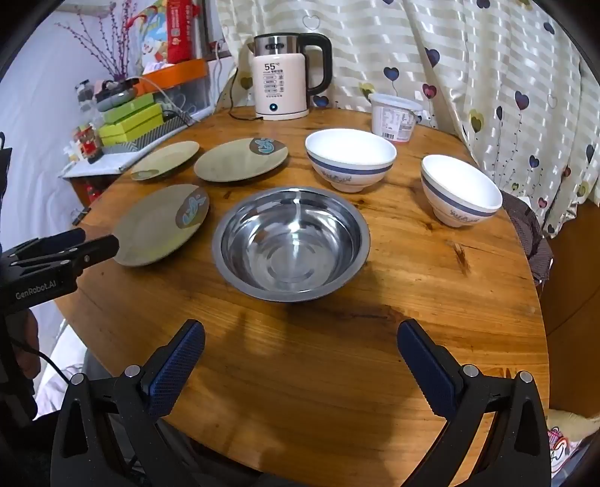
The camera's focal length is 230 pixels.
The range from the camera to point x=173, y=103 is 576mm.
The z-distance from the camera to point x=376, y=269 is 206mm.
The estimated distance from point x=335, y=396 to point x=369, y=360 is 37mm.
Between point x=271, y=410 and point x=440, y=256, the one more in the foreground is point x=271, y=410.
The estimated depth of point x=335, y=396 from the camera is 137mm.
